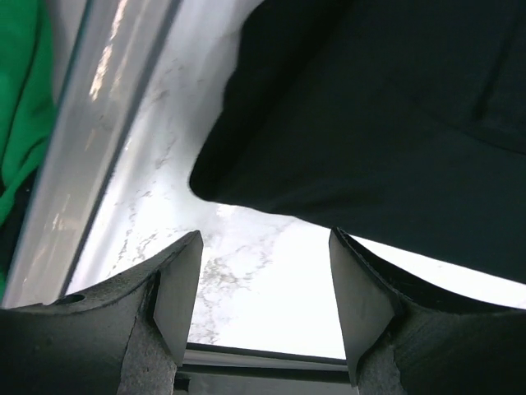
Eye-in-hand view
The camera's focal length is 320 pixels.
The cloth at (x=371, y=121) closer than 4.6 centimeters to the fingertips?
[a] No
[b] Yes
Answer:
[a] No
